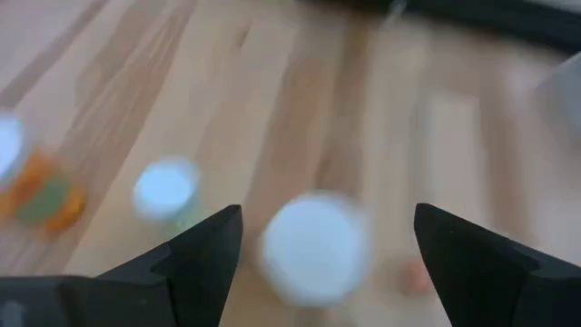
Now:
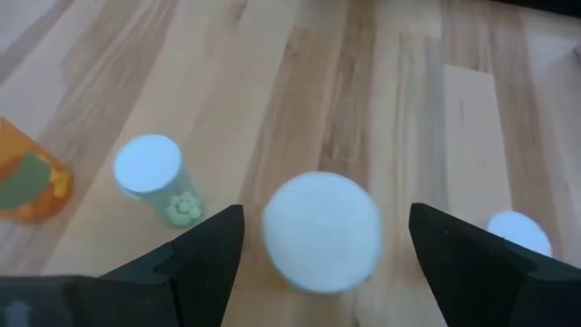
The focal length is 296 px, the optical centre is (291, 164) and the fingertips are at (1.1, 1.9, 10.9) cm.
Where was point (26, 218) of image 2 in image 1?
[43, 232]
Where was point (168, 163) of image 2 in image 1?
[182, 189]
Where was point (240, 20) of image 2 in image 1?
[241, 47]
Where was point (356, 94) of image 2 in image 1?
[350, 116]
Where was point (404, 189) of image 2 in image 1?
[391, 207]
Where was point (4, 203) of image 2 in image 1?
[28, 219]
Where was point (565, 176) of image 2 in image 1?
[536, 198]
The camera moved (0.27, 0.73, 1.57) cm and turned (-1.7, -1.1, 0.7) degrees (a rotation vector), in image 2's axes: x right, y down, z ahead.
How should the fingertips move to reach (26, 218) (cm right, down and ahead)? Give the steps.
In image 1: (43, 232)
Lens distortion: small
Without the rotation = (43, 232) rotated by (1.7, 1.1, -0.7) degrees = (55, 225)
Disparity in x = 55 - 26 = 29 px
Pixels from centre = 55 - 291 = -236 px
Depth = (focal length * move right - pixels from centre * move ahead) / disparity = (296 * 0.27 - (-236) * 1.57) / 29 = (79.92 - (-370.52)) / 29 = 450.44 / 29 = 15.5 cm
Right of the camera: about -14.1 cm
Down from the camera: about 2.9 cm
Offset = (right, down, depth) - fingertips = (-14.1, 2.9, 15.5) - (1.1, 1.9, 10.9) = (-15.2, 1.0, 4.6) cm
If I closed now, would that point be between the fingertips? no
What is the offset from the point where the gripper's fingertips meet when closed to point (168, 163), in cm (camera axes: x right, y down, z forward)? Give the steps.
In image 1: (182, 189)
Lens distortion: small
Without the rotation = (182, 189) rotated by (1.7, 1.1, -0.7) degrees = (189, 181)
Disparity in x = 189 - 168 = 21 px
Pixels from centre = 189 - 291 = -102 px
Depth = (focal length * move right - pixels from centre * move ahead) / disparity = (296 * 0.27 - (-102) * 1.57) / 21 = (79.92 - (-160.14)) / 21 = 240.06 / 21 = 11.4 cm
Right of the camera = (x - centre x) * depth / focal length = (168 - 291) * 11.4 / 296 = -4.7 cm
Down from the camera = (y - centre y) * depth / focal length = (163 - 164) * 11.4 / 296 = 0.0 cm
Offset = (right, down, depth) - fingertips = (-4.7, 0.0, 11.4) - (1.1, 1.9, 10.9) = (-5.8, -1.9, 0.5) cm
If I closed now, would that point be between the fingertips? no
